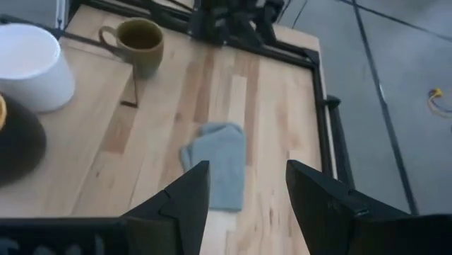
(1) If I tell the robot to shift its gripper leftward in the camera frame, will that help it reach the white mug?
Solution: yes
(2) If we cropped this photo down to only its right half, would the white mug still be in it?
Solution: no
